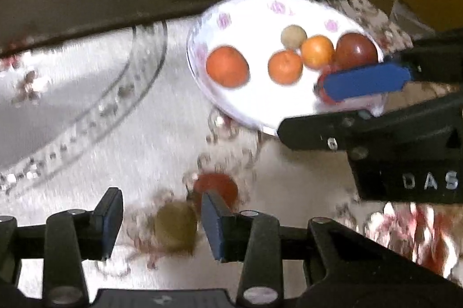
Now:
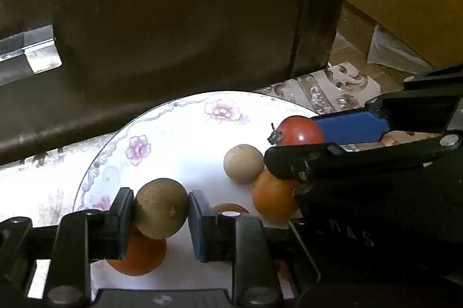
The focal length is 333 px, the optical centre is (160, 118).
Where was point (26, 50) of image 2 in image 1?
out of view
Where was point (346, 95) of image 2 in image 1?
[362, 17]
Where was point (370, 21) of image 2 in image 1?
out of view
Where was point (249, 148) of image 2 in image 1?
[298, 27]
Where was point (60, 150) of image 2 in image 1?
[162, 24]
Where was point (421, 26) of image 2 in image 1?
[434, 1]
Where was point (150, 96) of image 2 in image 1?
out of view
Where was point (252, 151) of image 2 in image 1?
[300, 29]
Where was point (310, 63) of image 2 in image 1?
out of view
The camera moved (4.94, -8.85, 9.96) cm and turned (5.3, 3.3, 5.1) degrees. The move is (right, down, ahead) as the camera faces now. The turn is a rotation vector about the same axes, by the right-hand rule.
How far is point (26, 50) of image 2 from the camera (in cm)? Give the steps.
Match in image 1: out of view, so can't triangulate
Depth by eye ≈ 16.7 cm
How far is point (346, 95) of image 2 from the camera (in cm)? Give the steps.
Match in image 1: (362, 17)
Lens distortion: too large to triangulate
Depth by eye ≈ 25.9 cm
